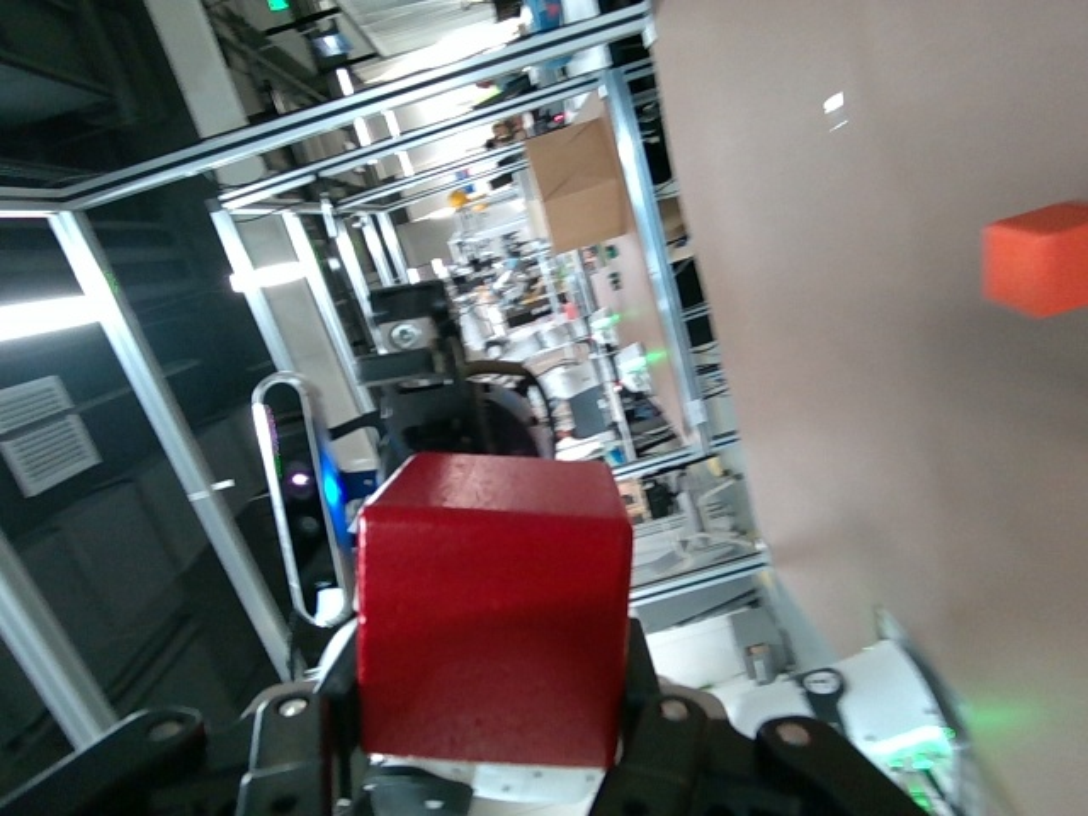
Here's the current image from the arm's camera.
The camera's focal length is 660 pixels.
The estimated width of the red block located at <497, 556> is 5.0 cm.
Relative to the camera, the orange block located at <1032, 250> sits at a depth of 37.4 cm.
